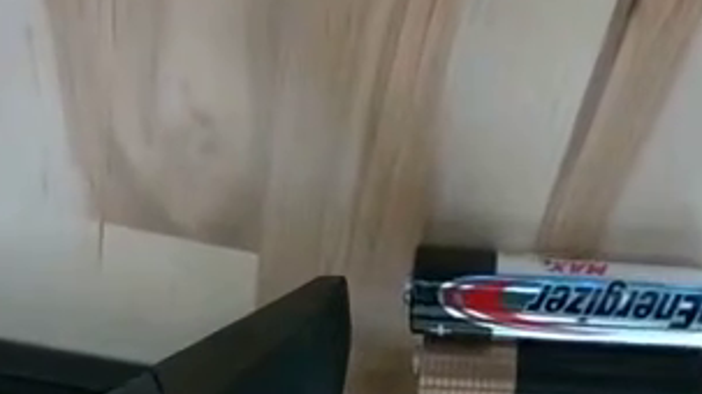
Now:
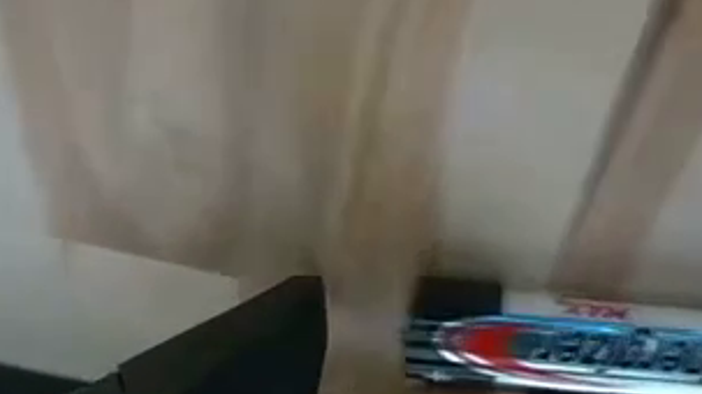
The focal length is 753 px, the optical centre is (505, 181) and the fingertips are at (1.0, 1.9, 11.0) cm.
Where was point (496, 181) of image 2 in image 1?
[487, 156]
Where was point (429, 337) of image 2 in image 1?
[433, 295]
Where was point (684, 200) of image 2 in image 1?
[647, 171]
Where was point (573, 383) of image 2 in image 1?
[559, 332]
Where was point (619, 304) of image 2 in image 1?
[597, 262]
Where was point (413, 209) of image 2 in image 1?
[414, 184]
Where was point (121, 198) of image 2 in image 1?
[152, 181]
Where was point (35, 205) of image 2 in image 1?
[73, 190]
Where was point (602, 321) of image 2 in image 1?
[583, 277]
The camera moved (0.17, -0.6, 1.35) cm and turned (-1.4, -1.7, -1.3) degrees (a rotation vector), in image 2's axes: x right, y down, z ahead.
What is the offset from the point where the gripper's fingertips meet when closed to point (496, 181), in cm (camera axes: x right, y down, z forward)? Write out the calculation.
In image 1: (487, 156)
Lens distortion: small
Without the rotation = (487, 156) rotated by (1.4, 1.7, 1.3) degrees = (510, 137)
Shift in y = 137 − 181 = -44 px
Pixels from centre = 137 − 181 = -44 px
Depth = (focal length × move down − pixels from centre × move ahead) / shift = (753 × (-0.6) − (-44) × 1.35) / (-44) = (-451.8 − (-59.4)) / (-44) = -392.4 / (-44) = 8.9 cm
Right of the camera = (x − centre x) × depth / focal length = (496 − 505) × 8.9 / 753 = -0.1 cm
Down from the camera = (y − centre y) × depth / focal length = (181 − 181) × 8.9 / 753 = 0.0 cm
Offset = (right, down, depth) − fingertips = (-0.1, 0.0, 8.9) − (1.0, 1.9, 11.0) = (-1.1, -1.9, -2.1) cm
Between the fingers? no
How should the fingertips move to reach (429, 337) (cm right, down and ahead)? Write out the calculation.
In image 1: (433, 295)
Lens distortion: small
Without the rotation = (433, 295) rotated by (1.4, 1.7, 1.3) degrees = (453, 275)
Shift in y = 275 − 337 = -62 px
Pixels from centre = 275 − 181 = 94 px
Depth = (focal length × move down − pixels from centre × move ahead) / shift = (753 × (-0.6) − 94 × 1.35) / (-62) = (-451.8 − 126.9) / (-62) = -578.7 / (-62) = 9.3 cm
Right of the camera = (x − centre x) × depth / focal length = (429 − 505) × 9.3 / 753 = -0.9 cm
Down from the camera = (y − centre y) × depth / focal length = (337 − 181) × 9.3 / 753 = 1.9 cm
Offset = (right, down, depth) − fingertips = (-0.9, 1.9, 9.3) − (1.0, 1.9, 11.0) = (-1.9, 0.0, -1.7) cm
Between the fingers? yes
